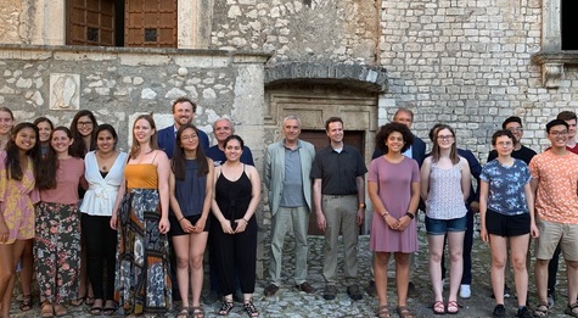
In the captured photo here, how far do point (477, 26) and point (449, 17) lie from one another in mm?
507

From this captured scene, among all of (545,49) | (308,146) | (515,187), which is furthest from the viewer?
(545,49)

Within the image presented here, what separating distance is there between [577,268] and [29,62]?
18.4 ft

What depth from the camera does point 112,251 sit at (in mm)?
4699

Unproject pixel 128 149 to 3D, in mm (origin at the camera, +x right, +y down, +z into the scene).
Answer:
(-1680, -103, 5657)

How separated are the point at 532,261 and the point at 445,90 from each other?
3.66 m

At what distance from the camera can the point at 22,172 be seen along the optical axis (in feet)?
14.2

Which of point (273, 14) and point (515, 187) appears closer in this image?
point (515, 187)

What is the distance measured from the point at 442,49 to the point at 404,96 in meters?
1.05

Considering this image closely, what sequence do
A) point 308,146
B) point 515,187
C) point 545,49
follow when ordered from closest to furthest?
point 515,187 → point 308,146 → point 545,49

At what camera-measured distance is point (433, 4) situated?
9184 mm

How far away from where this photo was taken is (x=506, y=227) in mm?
4562

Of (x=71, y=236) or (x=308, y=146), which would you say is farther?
(x=308, y=146)

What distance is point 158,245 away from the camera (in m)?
4.37

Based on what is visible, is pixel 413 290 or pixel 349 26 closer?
pixel 413 290

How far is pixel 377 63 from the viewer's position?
367 inches

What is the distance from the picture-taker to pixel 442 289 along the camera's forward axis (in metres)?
5.07

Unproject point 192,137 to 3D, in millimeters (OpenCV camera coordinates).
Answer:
(-796, -183, 4461)

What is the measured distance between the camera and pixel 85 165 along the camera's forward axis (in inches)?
181

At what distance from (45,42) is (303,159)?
6065mm

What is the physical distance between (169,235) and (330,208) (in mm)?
1537

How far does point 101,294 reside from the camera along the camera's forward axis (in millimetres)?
4680

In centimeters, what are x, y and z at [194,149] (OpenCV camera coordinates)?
(-80, -8, 454)
